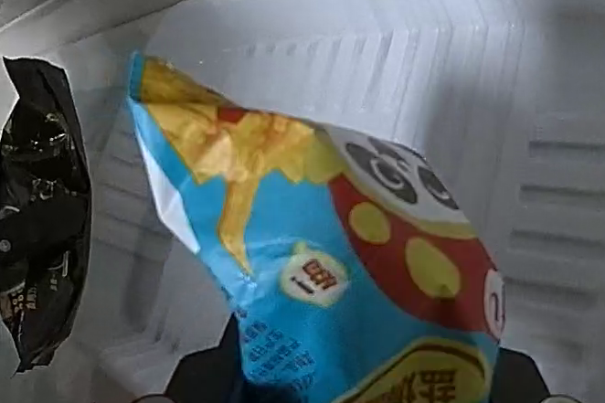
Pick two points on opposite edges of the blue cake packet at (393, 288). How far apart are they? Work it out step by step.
True span ≈ 4.3 cm
Edges: (239, 327), (493, 263)
Span in pixels = √((493 − 239)² + (327 − 263)²) = 262 px
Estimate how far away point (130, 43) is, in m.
0.363
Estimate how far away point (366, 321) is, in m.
0.078
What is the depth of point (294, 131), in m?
0.086
